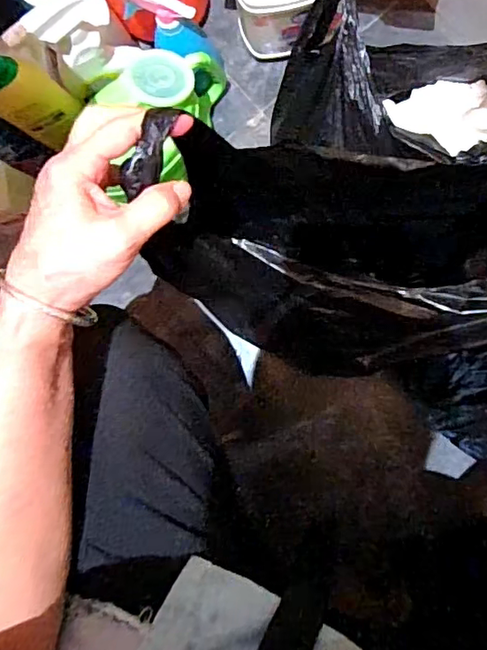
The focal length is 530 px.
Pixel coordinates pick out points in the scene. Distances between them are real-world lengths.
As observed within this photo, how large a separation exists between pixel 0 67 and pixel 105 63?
12.7 cm

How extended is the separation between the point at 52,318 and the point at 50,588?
159mm

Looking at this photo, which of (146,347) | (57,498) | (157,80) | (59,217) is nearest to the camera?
(59,217)

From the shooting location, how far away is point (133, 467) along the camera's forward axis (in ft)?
1.40

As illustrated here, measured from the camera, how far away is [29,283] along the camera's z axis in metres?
0.31

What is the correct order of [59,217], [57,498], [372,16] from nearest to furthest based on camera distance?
[59,217] → [57,498] → [372,16]

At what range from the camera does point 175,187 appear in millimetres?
327

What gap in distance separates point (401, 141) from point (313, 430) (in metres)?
0.39

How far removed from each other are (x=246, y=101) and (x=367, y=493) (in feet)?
1.81

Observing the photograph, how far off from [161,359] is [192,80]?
322 millimetres

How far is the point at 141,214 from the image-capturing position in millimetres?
309

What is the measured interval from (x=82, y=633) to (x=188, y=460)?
0.12 metres

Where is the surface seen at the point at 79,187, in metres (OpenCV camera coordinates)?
(-0.092, -0.079, 0.307)

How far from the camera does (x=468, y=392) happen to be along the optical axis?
0.57 metres

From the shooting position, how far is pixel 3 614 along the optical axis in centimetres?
34.4

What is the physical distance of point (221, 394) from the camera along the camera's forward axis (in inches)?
28.50

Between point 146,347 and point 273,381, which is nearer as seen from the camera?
point 146,347

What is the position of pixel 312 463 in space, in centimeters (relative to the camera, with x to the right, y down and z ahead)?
(9.1, 16.9, 71.4)

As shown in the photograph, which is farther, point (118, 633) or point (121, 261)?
point (118, 633)

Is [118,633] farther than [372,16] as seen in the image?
No

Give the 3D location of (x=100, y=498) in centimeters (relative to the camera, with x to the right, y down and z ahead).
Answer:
(-9.4, 11.2, 41.0)

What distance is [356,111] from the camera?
1.746ft

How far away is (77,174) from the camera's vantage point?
30.7 centimetres
